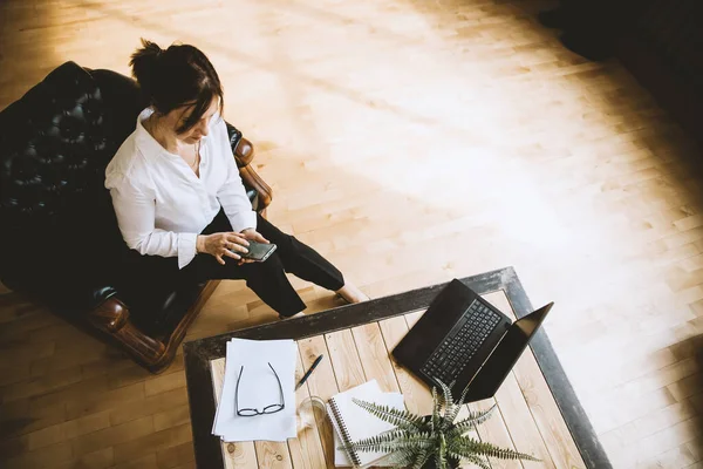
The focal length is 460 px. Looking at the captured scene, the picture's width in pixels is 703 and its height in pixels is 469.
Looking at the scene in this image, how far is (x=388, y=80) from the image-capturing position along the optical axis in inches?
113

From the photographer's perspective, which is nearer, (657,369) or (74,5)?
(657,369)

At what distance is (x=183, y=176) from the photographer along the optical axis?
1.49m

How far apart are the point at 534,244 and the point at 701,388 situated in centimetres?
96

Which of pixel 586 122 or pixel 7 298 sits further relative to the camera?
pixel 586 122

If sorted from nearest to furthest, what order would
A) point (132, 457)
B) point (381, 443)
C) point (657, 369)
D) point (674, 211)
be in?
1. point (381, 443)
2. point (132, 457)
3. point (657, 369)
4. point (674, 211)

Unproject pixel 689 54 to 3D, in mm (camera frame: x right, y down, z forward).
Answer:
(1995, -1062, 2730)

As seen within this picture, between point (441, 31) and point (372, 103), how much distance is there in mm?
832

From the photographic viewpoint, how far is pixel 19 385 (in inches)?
74.8

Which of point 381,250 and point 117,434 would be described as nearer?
point 117,434

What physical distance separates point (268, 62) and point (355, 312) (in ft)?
6.51

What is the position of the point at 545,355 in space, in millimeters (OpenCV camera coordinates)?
(602, 377, 1437)

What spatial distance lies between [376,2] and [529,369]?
2720mm

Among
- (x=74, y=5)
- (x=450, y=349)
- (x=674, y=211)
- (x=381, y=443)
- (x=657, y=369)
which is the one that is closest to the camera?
(x=381, y=443)

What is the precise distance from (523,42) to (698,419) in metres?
2.40

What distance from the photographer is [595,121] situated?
9.31 ft

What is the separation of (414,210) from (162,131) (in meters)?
1.39

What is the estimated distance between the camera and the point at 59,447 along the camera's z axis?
179 centimetres

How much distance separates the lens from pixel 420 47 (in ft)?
9.91

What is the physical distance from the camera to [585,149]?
107 inches

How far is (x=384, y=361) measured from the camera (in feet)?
4.60

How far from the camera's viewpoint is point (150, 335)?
1.72 m

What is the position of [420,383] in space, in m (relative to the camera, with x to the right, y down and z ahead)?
(0.20, 0.44, 1.37)
